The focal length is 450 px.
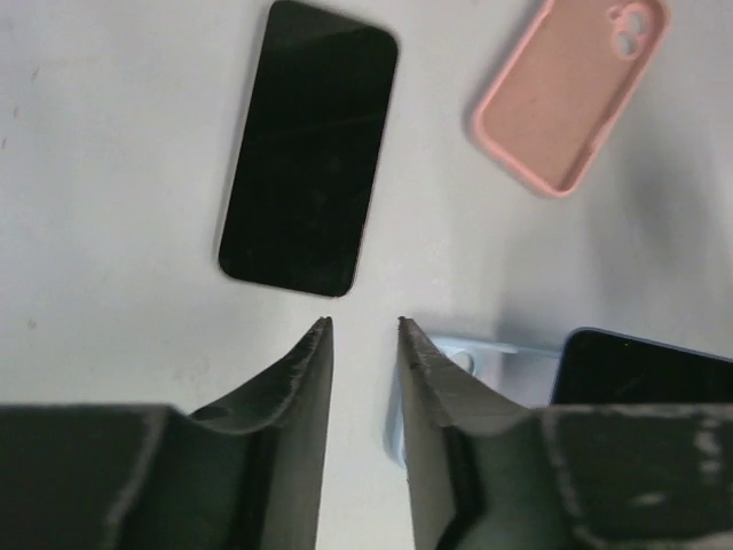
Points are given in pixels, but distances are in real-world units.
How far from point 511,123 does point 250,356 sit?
0.646 feet

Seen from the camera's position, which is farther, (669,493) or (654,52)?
(654,52)

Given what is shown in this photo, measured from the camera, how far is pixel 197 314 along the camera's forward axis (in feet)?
0.719

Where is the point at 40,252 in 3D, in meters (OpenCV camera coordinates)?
(-0.151, -0.012, 0.203)

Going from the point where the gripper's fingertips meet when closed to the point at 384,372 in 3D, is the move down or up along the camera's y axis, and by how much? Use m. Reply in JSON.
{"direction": "down", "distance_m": 0.033}

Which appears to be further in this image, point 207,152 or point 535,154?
point 535,154

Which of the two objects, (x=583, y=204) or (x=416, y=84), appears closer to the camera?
(x=416, y=84)

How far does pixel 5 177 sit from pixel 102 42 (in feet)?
0.251

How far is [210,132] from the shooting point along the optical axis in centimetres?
22.1

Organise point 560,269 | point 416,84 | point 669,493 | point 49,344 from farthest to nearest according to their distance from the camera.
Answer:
point 560,269 > point 416,84 > point 49,344 > point 669,493

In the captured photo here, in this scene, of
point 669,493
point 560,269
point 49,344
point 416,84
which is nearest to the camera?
point 669,493

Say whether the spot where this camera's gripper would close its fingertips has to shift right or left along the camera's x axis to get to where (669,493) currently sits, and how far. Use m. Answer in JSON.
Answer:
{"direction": "right", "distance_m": 0.022}

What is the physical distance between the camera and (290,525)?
0.236ft

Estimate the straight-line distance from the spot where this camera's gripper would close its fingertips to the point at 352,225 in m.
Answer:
0.093

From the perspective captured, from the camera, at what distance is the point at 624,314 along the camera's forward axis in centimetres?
28.3

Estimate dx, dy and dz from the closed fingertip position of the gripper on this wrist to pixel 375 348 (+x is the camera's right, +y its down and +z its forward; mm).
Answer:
(4, 20, 92)

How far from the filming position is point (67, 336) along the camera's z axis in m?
0.205

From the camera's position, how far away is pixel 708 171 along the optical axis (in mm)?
301

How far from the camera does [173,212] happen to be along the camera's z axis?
8.54 inches

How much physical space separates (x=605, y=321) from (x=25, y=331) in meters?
0.314

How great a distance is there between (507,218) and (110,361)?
0.731ft

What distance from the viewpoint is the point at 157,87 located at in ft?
0.707

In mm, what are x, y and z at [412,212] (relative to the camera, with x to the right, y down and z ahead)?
(23, -36, 247)

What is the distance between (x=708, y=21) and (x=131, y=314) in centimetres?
40.4

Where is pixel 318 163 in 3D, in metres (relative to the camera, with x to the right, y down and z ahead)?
(-0.026, -0.058, 0.224)

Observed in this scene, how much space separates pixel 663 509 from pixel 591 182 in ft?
0.934

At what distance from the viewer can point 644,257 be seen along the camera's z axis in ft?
0.943
